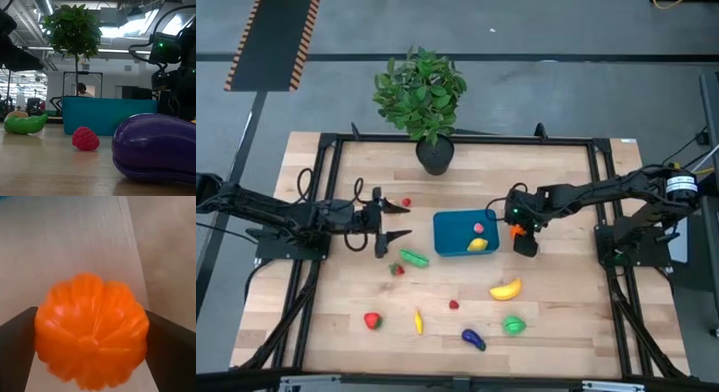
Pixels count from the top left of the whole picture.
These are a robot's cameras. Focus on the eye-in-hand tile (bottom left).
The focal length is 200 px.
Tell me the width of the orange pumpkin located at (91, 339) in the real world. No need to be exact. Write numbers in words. Five centimetres.
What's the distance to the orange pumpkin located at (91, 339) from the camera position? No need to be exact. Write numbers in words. Eight centimetres.
